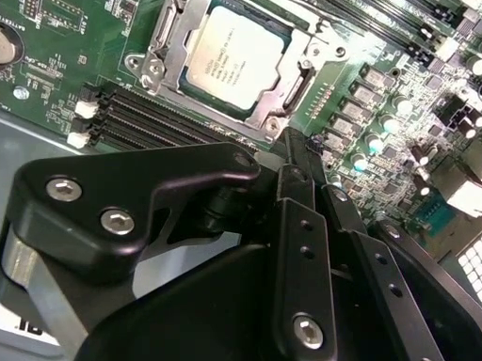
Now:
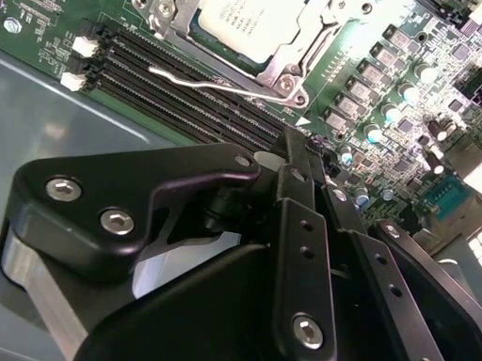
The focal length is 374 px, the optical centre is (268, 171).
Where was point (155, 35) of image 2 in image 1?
[149, 91]
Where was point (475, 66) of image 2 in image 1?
[449, 93]
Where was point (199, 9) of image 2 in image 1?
[186, 67]
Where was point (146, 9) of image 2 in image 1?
[138, 70]
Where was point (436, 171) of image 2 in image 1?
[422, 193]
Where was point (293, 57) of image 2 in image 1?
[276, 101]
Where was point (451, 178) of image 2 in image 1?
[439, 197]
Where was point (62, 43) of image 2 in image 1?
[66, 104]
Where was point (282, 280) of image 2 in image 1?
on the gripper
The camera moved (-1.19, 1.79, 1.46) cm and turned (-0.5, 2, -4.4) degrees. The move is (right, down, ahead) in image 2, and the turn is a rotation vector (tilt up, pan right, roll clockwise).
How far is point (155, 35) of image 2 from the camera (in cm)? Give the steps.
Match in image 1: (149, 91)
Lens distortion: small
Corrected for the turn = (149, 91) rotated by (0.5, -2, 4.4) degrees = (141, 77)
Disparity in y = 77 - 35 = 42 px
Pixels from centre = 77 - 171 = -94 px
Depth = (focal length × move down - pixels from centre × move ahead) / disparity = (374 × 1.79 - (-94) × 1.46) / 42 = (669.46 - (-137.24)) / 42 = 806.7 / 42 = 19.2 cm
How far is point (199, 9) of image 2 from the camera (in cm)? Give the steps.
Match in image 1: (186, 67)
Lens distortion: small
Corrected for the turn = (186, 67) rotated by (0.5, -2, 4.4) degrees = (180, 56)
Disparity in y = 56 - 9 = 47 px
Pixels from centre = 56 - 171 = -115 px
Depth = (focal length × move down - pixels from centre × move ahead) / disparity = (374 × 1.79 - (-115) × 1.46) / 47 = (669.46 - (-167.9)) / 47 = 837.36 / 47 = 17.8 cm
